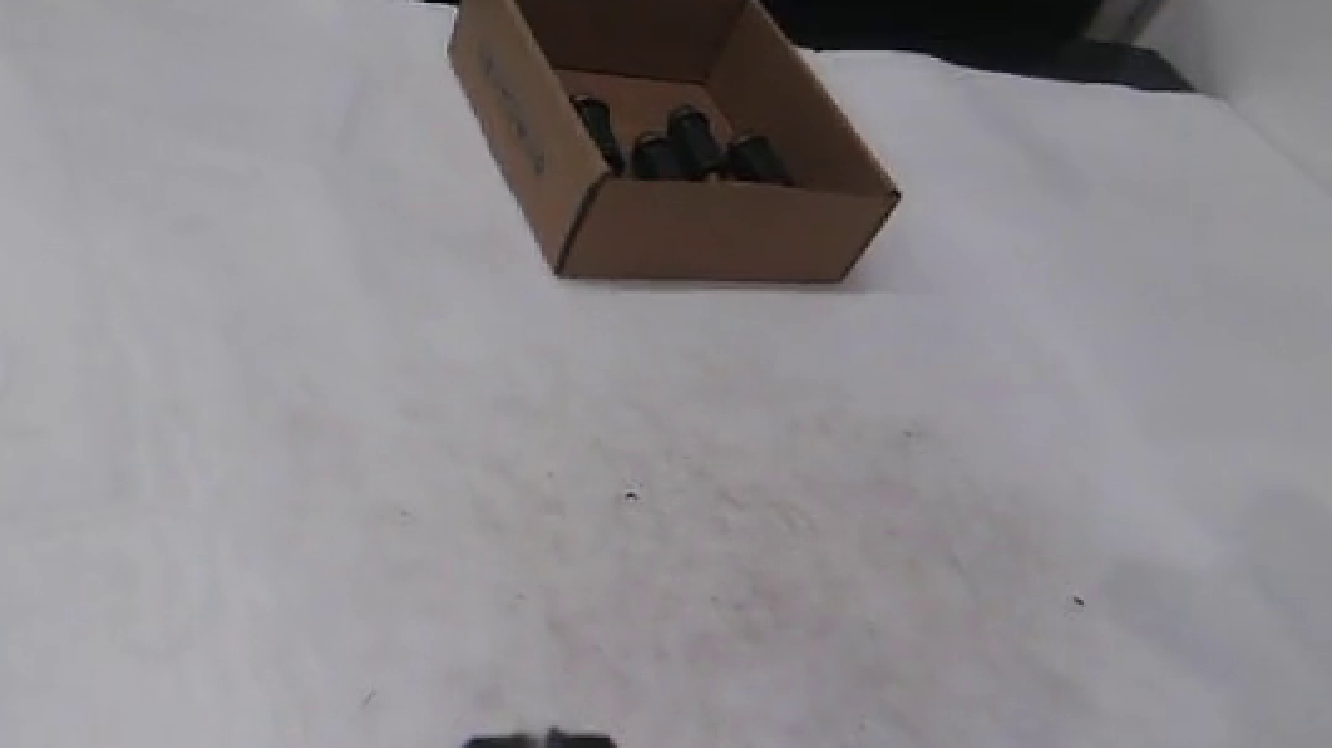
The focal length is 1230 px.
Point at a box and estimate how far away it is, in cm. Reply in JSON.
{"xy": [688, 48], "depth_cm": 61.3}
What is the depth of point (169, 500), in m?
0.364
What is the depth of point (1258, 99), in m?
0.864
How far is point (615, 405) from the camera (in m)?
0.457
